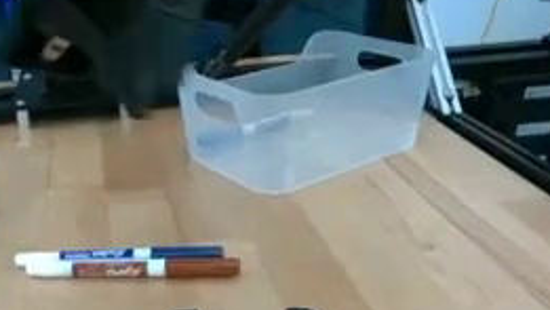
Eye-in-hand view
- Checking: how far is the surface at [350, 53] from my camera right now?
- around 69.4 cm
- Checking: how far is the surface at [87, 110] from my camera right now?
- around 72.7 cm
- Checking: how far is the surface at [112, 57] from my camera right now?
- around 35.4 cm
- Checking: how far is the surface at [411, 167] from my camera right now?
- around 59.7 cm
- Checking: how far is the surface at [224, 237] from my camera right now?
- around 47.7 cm
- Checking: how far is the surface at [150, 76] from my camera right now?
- around 34.5 cm
